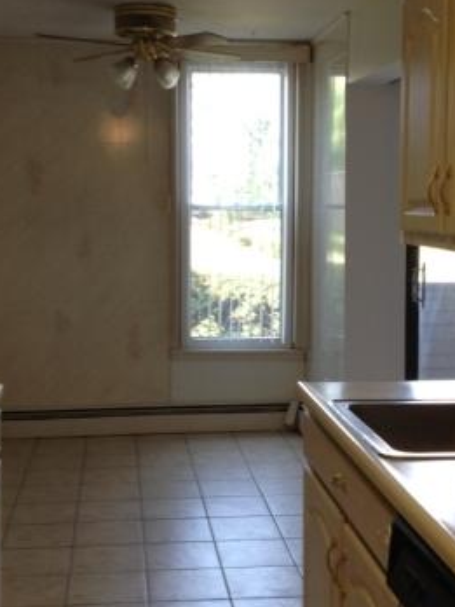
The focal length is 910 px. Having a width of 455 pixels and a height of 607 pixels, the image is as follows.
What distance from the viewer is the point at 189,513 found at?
4300 millimetres

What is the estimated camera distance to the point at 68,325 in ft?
18.2

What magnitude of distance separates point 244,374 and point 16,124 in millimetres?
2069

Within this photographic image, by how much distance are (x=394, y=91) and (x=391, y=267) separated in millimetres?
868

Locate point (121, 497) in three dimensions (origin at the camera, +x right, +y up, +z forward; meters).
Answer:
(-0.53, -0.96, 4.52)

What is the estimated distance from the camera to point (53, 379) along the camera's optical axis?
5.58 meters

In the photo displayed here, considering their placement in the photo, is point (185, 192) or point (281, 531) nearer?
point (281, 531)

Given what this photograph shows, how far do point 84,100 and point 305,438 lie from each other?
3.31 meters

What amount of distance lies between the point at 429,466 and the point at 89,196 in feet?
12.7

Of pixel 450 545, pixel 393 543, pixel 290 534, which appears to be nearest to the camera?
pixel 450 545

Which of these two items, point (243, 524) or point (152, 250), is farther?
point (152, 250)

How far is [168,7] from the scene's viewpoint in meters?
4.30

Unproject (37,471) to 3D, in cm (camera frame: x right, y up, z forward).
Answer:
(-103, -91, 492)

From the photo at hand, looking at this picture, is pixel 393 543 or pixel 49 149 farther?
pixel 49 149

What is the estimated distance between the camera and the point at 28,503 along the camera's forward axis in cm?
442

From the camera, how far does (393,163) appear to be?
178 inches

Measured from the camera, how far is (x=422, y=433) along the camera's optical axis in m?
2.56

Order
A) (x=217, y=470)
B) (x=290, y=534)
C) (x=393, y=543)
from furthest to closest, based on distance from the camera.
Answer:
(x=217, y=470), (x=290, y=534), (x=393, y=543)

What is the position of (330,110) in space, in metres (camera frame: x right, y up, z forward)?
(0.57, 1.07, 5.01)

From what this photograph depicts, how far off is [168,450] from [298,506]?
1.20 meters

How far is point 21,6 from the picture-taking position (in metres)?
4.38

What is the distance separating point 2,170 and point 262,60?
168 cm

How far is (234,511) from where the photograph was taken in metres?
4.32
